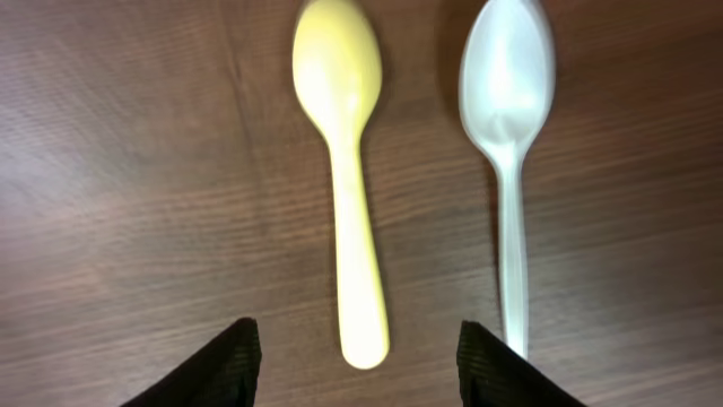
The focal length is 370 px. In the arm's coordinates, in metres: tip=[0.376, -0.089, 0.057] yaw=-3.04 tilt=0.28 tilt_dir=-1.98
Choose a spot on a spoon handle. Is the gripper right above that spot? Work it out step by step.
Spoon handle: at (359, 294)
Going straight down, the gripper lands at: (338, 255)
Offset right in the image ≈ 0.009 m
Offset up in the image ≈ -0.018 m
Image right, in the arm's axes = (cos(yaw), sin(yaw)) = (cos(-3.04), sin(-3.04)) = (-0.995, -0.101)
Image up, in the arm's axes = (-sin(yaw), cos(yaw)) = (0.101, -0.995)
Move = offset right × image right + offset up × image up = 0.009 × (-0.995, -0.101) + (-0.018) × (0.101, -0.995) = (-0.011, 0.017) m
Target = tip + move = (0.376, -0.089) + (-0.011, 0.017) = (0.365, -0.072) m
Distance to move = √((-0.011)² + 0.017²) = 0.02025 m
Lined up (within 0.02 m)? 0.02025 ≥ 0.02, so no
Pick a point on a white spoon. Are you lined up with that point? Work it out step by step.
White spoon: at (508, 60)
Going straight down, the gripper lands at: (338, 255)
Offset right in the image ≈ 0.064 m
Offset up in the image ≈ 0.079 m
Image right, in the arm's axes = (cos(yaw), sin(yaw)) = (cos(-3.04), sin(-3.04)) = (-0.995, -0.101)
Image up, in the arm's axes = (-sin(yaw), cos(yaw)) = (0.101, -0.995)
Move = offset right × image right + offset up × image up = 0.064 × (-0.995, -0.101) + 0.079 × (0.101, -0.995) = (-0.056, -0.085) m
Target = tip + move = (0.376, -0.089) + (-0.056, -0.085) = (0.320, -0.174) m
Distance to move = √((-0.056)² + (-0.085)²) = 0.102 m
Lined up (within 0.02 m)? 0.102 ≥ 0.02, so no
